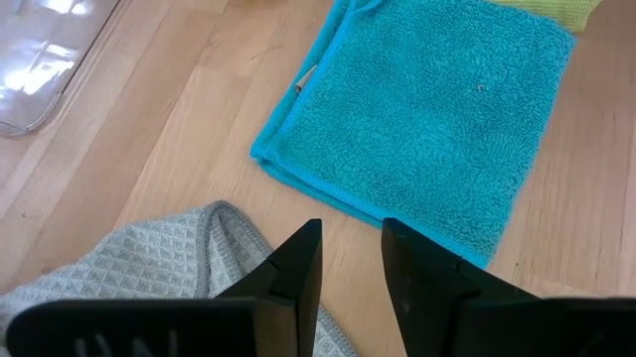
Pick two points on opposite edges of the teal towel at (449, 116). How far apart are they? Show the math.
Real size ~ 14.9 cm
Edges: (306, 57), (537, 152)
Size in pixels = sqrt((537 - 306)**2 + (152 - 57)**2) = 250 px
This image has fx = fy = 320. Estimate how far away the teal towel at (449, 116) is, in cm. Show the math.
Distance from the camera = focal length * real size / size in pixels = 320 * 14.9 / 250 = 19.1 cm
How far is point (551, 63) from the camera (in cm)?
18.1
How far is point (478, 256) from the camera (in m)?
0.153
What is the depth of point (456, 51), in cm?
19.3
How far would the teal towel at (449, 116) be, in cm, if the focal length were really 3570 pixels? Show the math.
Distance from the camera = focal length * real size / size in pixels = 3570 * 14.9 / 250 = 212.8 cm
